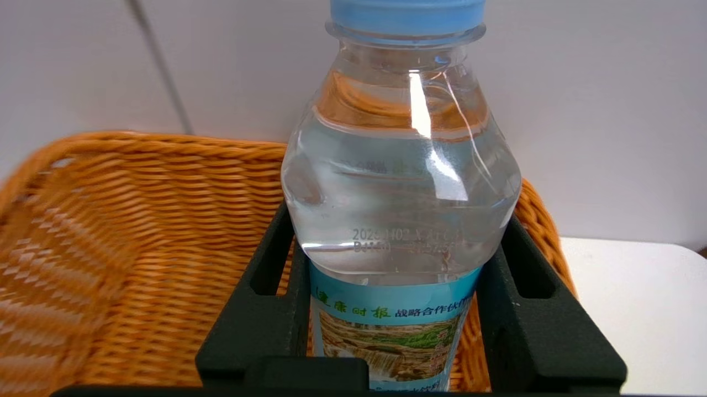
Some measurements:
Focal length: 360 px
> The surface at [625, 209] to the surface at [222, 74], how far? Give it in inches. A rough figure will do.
12
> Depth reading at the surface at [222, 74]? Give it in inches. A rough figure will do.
7
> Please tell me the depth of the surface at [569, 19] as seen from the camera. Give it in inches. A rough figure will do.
6
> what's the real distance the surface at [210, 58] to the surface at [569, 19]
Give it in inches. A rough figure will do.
7
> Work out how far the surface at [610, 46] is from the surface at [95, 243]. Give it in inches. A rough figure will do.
12
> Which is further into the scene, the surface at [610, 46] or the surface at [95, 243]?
surface at [95, 243]
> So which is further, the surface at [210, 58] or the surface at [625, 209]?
surface at [625, 209]
